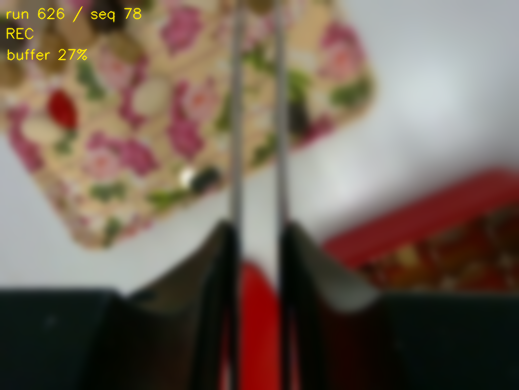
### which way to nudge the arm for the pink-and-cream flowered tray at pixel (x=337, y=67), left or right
right

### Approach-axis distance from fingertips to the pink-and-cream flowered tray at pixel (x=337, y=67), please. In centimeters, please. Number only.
16.5

